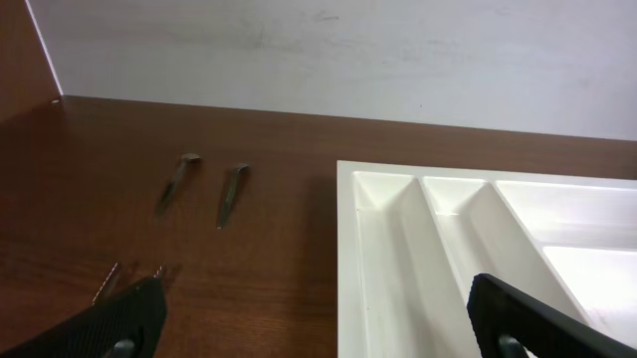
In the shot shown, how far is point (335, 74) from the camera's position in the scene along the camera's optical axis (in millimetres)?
575

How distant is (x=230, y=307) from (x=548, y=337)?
24.8 centimetres

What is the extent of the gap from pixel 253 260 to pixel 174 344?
0.097m

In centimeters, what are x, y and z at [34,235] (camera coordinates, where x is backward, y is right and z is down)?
(-32.3, -28.9, 5.6)

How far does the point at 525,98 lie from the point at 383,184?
397mm

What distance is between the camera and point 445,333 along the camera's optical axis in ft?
0.812

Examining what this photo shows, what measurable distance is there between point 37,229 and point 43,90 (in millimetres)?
411

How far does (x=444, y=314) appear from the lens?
0.253m

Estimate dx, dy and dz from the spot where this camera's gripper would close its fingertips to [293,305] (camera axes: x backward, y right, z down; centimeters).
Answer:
(-17.7, -2.2, 7.3)

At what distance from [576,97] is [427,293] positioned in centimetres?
52.0

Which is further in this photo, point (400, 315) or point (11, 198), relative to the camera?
point (11, 198)

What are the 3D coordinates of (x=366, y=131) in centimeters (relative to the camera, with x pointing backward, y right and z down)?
(-56.5, 8.1, -8.4)

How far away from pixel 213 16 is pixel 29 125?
0.348 meters

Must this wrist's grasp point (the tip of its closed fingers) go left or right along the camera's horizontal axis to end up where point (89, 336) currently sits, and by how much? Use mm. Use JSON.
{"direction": "left", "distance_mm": 46}

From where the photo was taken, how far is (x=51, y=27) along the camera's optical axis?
573mm

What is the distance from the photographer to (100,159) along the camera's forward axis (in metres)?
0.445

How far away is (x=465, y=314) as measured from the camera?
0.750ft

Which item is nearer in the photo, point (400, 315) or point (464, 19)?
point (400, 315)

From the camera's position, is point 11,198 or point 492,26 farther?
point 492,26

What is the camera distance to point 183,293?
277 millimetres

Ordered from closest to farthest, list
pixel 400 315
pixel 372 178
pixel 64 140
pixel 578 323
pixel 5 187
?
pixel 578 323 → pixel 400 315 → pixel 372 178 → pixel 5 187 → pixel 64 140

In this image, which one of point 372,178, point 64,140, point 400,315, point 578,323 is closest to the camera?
point 578,323

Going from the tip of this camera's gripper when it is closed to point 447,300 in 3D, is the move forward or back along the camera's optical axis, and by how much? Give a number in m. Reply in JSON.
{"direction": "forward", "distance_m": 0.156}

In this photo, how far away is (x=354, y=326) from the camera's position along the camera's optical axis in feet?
0.687

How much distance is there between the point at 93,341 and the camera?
0.217ft

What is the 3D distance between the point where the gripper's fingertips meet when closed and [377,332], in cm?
18.7

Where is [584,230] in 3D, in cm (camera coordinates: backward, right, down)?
(-37.0, 30.6, 5.8)
